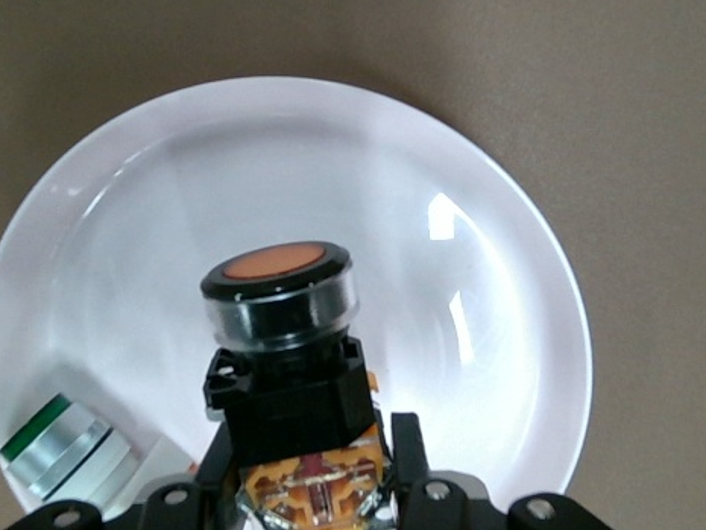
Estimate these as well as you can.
From where the picture was taken, the white plate at (x=477, y=319) is about 186 mm away.
The orange switch at (x=287, y=365) sits 131 mm from the camera.
Relative to the camera, point (x=454, y=380) sits at a depth of 193 mm.
As far as I can tell, point (x=97, y=228) is 180 mm from the camera.
From the viewpoint of this photo, point (x=17, y=307) is 180 mm away.
The distance from the camera to point (x=23, y=143) is 180 mm.
From the lens, point (x=230, y=192) is about 178 mm away.
